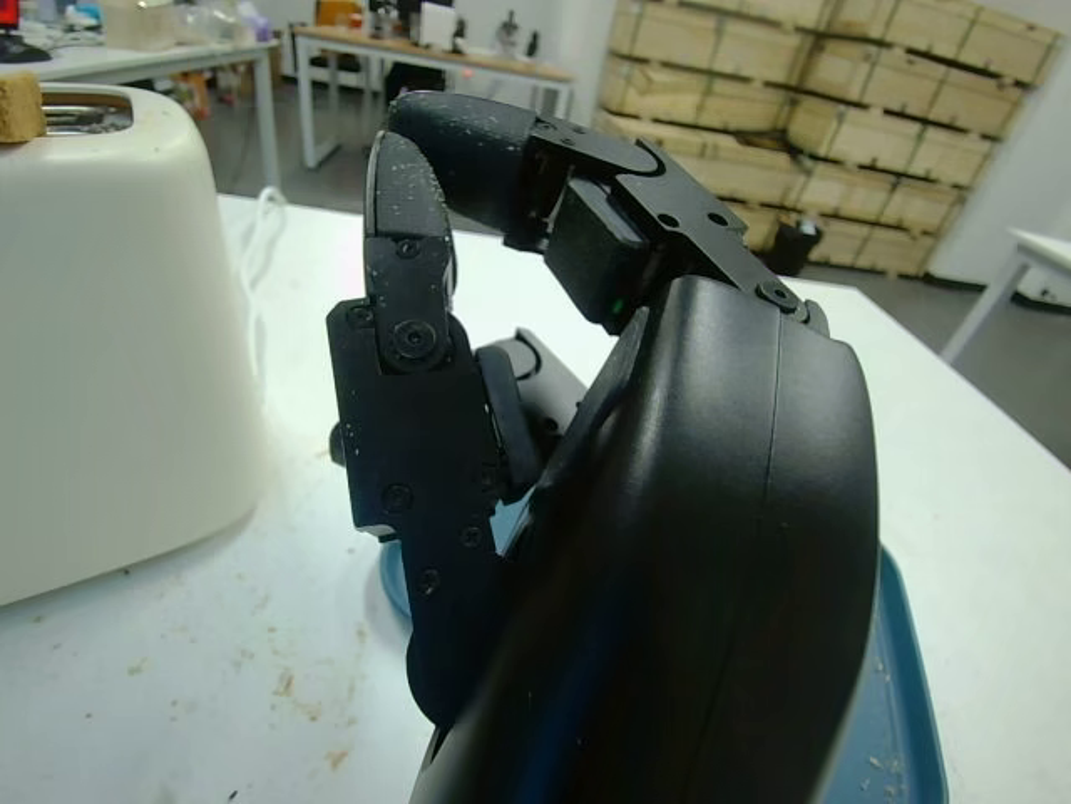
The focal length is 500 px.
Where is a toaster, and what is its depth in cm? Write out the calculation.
Location: (131, 427)
Edges: (132, 89), (132, 561)
Size in pixels = 561 - 89 = 472 px
Physical size ~ 17.8 cm
Distance = focal length * physical size / size in pixels = 500 * 17.8 / 472 = 18.9 cm
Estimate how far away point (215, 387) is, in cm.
19.0
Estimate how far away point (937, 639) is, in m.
0.262
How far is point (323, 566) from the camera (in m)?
0.224
